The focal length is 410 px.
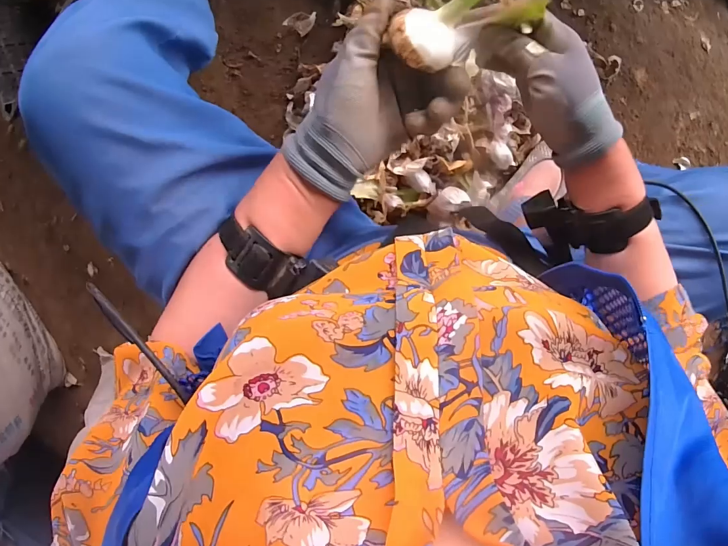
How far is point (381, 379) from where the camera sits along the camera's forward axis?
179 millimetres

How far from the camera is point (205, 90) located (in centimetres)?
57.8

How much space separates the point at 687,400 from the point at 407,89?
286 millimetres

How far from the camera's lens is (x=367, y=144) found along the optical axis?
0.915 feet

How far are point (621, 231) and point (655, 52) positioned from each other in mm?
509

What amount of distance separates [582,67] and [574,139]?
0.06 metres

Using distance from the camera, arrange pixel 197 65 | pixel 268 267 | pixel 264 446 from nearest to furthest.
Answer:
pixel 264 446
pixel 268 267
pixel 197 65

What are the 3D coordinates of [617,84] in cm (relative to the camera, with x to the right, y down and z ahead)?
(41.0, -31.5, 52.1)

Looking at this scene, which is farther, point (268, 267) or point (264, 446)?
point (268, 267)

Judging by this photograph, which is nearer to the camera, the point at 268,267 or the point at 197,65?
the point at 268,267

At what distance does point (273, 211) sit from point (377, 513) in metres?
0.21

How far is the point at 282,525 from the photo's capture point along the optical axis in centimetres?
12.7

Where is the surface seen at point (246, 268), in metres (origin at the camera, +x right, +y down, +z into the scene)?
(-0.088, -0.001, 0.290)

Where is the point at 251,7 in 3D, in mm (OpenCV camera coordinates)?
(-208, -403, 527)

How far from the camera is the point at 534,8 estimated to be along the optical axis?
21.6 cm

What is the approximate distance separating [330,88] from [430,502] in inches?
9.73

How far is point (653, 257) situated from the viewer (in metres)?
0.26

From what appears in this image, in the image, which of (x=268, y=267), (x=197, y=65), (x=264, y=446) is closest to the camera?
(x=264, y=446)

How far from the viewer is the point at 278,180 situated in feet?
0.93

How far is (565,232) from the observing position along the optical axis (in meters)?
0.31

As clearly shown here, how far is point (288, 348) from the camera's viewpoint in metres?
0.18

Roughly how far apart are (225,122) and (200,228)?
97mm
